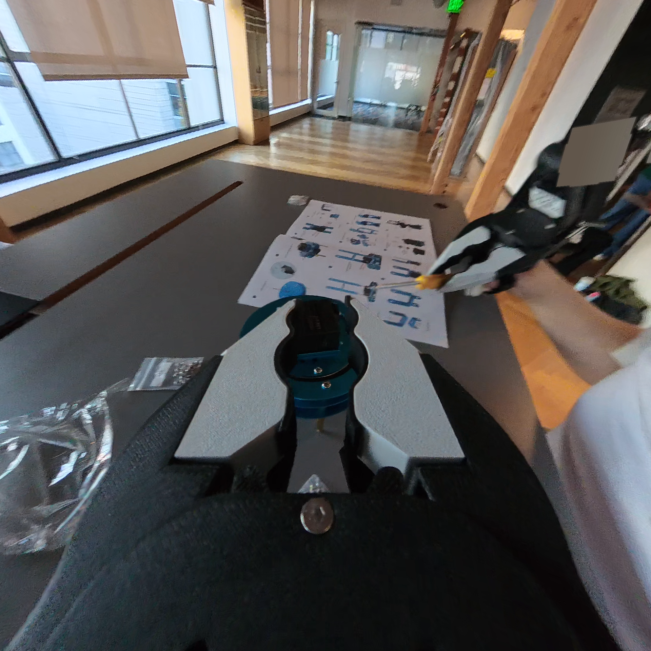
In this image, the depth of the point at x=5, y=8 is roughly 235 cm.
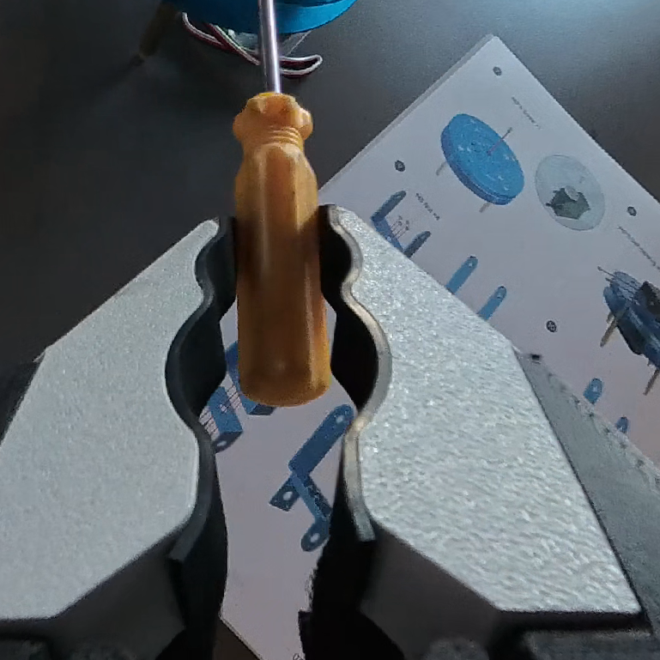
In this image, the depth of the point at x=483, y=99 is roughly 34 cm.
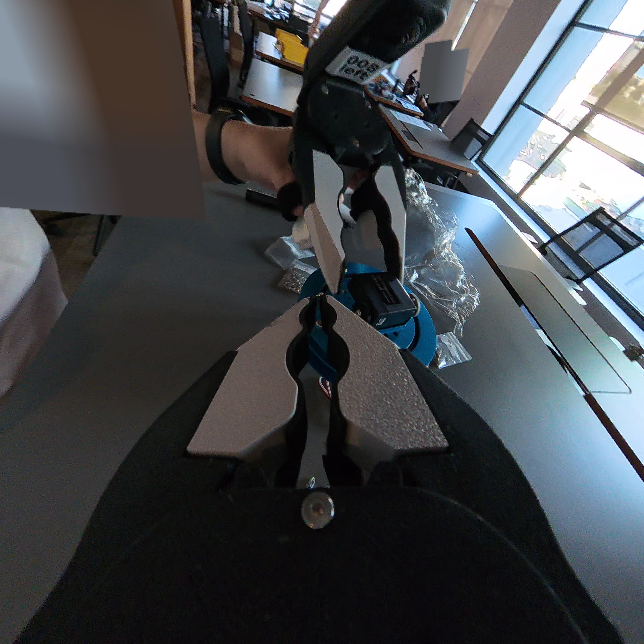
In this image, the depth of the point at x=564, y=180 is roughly 330 cm.
